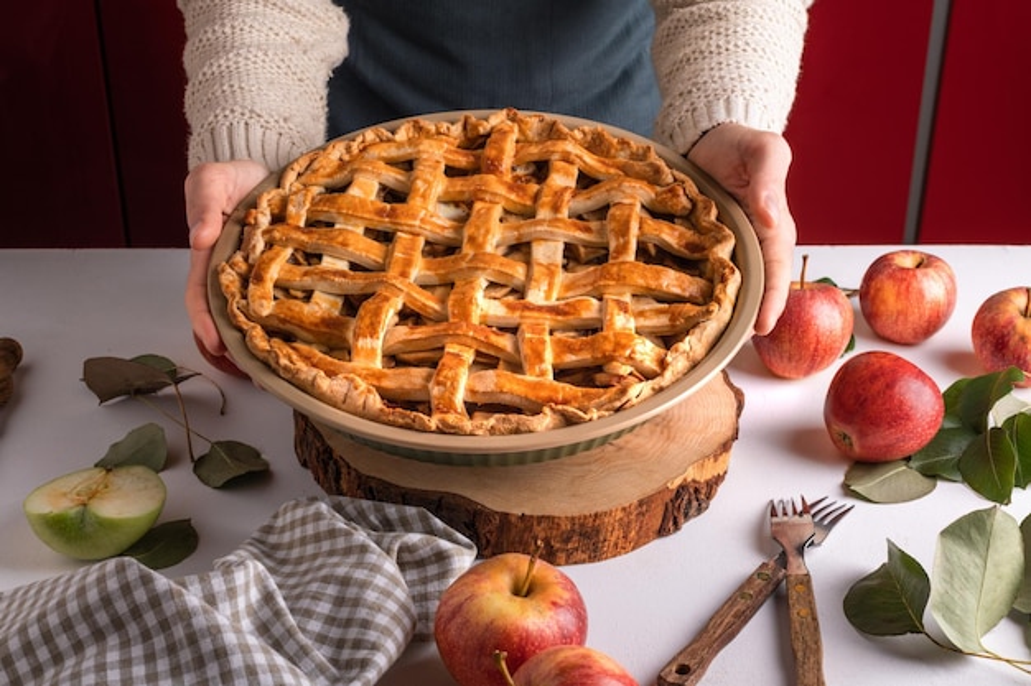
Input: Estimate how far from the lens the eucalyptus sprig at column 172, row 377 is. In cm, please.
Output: 117.6
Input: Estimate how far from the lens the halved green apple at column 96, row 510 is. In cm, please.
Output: 103.7
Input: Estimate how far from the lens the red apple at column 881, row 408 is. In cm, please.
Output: 109.9
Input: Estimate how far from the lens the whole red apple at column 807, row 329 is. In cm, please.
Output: 117.1
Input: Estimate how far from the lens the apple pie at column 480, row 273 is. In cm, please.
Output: 110.0
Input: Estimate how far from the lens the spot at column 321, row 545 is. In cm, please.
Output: 101.6
